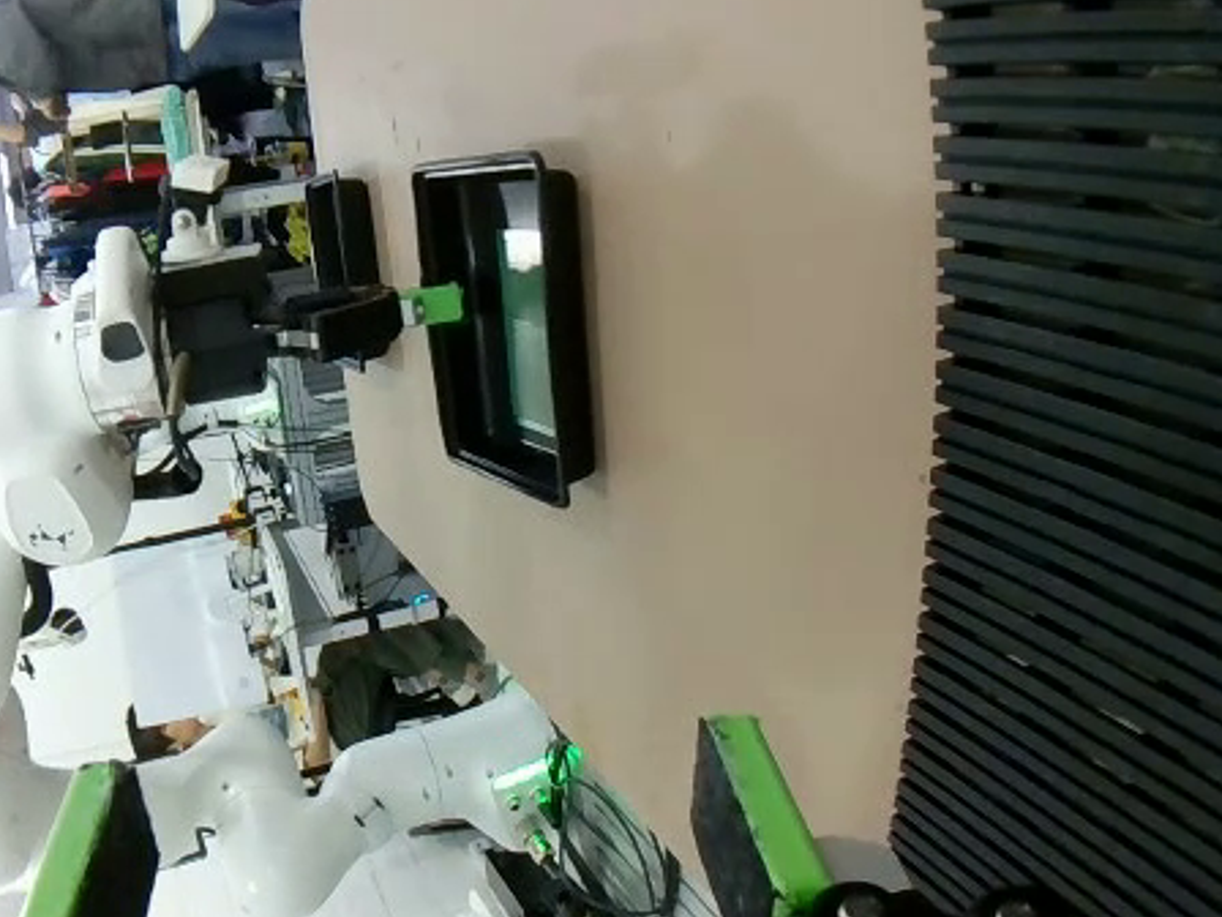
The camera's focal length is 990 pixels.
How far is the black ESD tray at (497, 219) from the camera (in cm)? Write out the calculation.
Physical span ≈ 20.3 cm
Edge pixels: (491, 155), (523, 489)
Span in the image = sqrt((523 - 491)^2 + (489 - 155)^2) = 336 px
Distance = focal length * physical span / span in the image = 990 * 20.3 / 336 = 59.8 cm
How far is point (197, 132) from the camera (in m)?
2.28
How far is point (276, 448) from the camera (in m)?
2.67
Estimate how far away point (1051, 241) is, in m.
0.21
